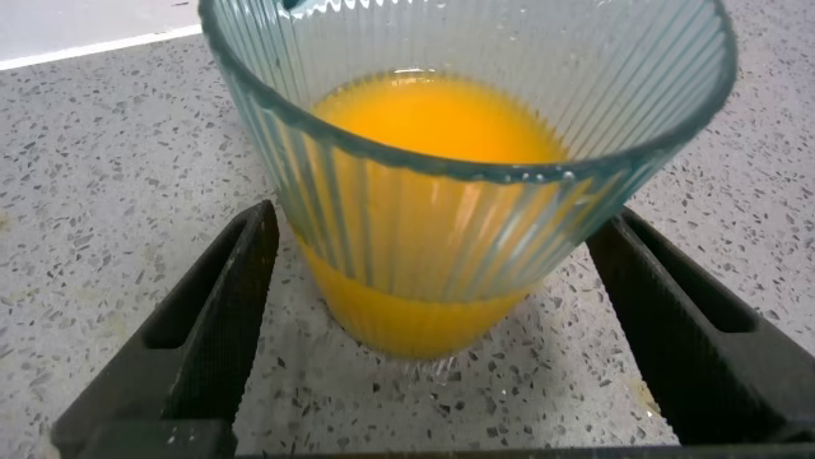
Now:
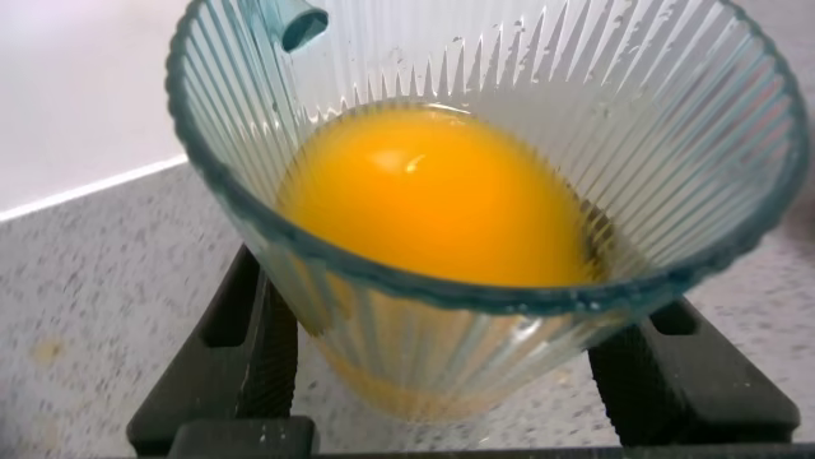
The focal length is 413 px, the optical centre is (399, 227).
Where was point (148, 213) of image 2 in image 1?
[132, 84]
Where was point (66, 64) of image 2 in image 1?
out of view
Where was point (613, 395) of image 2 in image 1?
on the gripper
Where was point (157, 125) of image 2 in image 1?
out of view
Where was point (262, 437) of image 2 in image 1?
on the gripper
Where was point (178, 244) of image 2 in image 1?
[168, 118]
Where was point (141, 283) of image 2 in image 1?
[118, 158]
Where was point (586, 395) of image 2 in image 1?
hidden
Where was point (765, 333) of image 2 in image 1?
out of view
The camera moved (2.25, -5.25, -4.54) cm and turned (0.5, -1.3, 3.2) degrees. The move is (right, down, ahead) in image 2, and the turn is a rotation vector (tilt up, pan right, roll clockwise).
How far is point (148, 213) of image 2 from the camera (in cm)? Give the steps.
Match in image 1: (132, 84)
Lens distortion: small
Without the rotation = (132, 84) rotated by (-0.5, 1.3, -3.2) degrees = (139, 105)
Parallax in y = 105 - 213 = -108 px
Pixels from centre = 105 - 227 = -122 px
Depth = (focal length * move down - pixels from centre * move ahead) / parallax = (413 * (-5.25) - (-122) * (-4.54)) / (-108) = (-2168.25 - 553.88) / (-108) = -2722.13 / (-108) = 25.2 cm
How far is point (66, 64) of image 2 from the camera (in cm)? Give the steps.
Match in image 1: out of view, so can't triangulate
Depth by eye ≈ 20.2 cm
